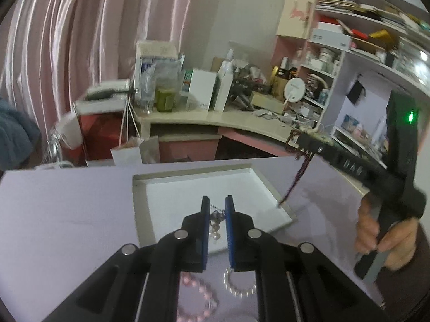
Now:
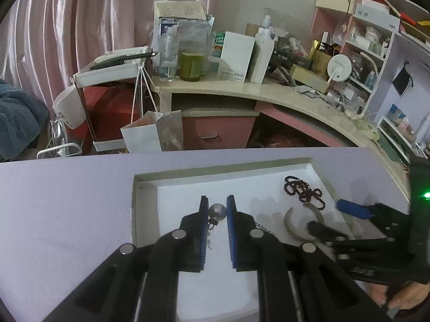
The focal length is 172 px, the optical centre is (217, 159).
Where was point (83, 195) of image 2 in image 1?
[95, 191]
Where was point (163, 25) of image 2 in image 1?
[143, 64]
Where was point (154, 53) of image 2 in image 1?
[137, 89]
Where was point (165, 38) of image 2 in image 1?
[145, 77]
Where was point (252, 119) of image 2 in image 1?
[216, 142]
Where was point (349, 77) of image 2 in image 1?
[304, 97]
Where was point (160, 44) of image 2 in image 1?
[140, 81]
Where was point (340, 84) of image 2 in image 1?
[297, 104]
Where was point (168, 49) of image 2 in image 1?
[147, 86]
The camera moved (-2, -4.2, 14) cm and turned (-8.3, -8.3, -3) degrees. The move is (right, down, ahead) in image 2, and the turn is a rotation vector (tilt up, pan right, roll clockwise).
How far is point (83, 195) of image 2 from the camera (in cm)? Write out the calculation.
In image 1: (95, 191)
Lens distortion: too large to triangulate
Depth ≈ 18.8 cm
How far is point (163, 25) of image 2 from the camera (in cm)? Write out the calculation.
In image 1: (143, 64)
Lens distortion: too large to triangulate
Depth ≈ 44.5 cm
